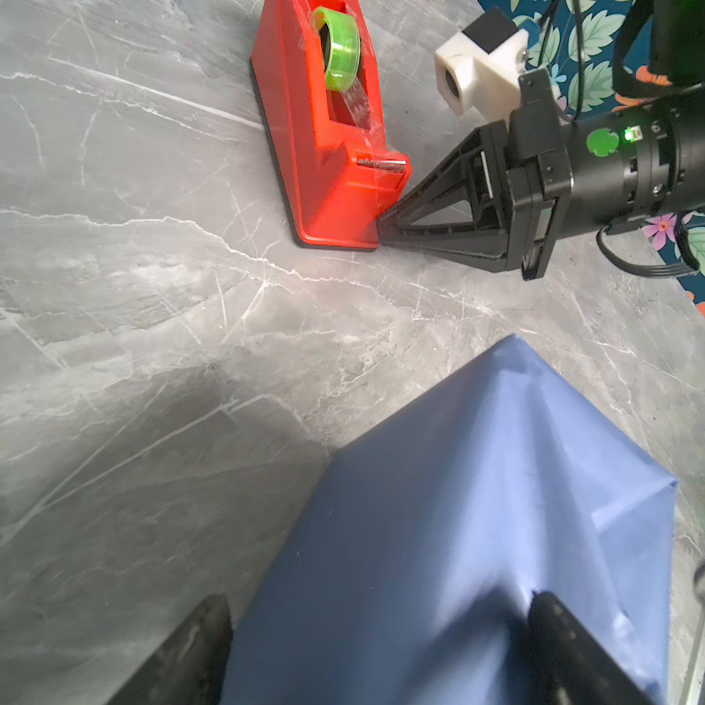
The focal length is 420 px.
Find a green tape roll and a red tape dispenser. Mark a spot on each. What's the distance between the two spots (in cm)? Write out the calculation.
Green tape roll: at (336, 27), depth ≈ 24.6 cm
Red tape dispenser: at (344, 178), depth ≈ 23.2 cm
Offset across the image ≈ 9.0 cm
Depth offset = 24.6 - 23.2 = 1.4 cm
Straight-line distance = √(offset across the image² + depth offset²) = √(9.0² + 1.4²) = 9.1 cm
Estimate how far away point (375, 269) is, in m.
0.296
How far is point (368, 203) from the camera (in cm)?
25.3
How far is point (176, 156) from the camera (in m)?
0.251
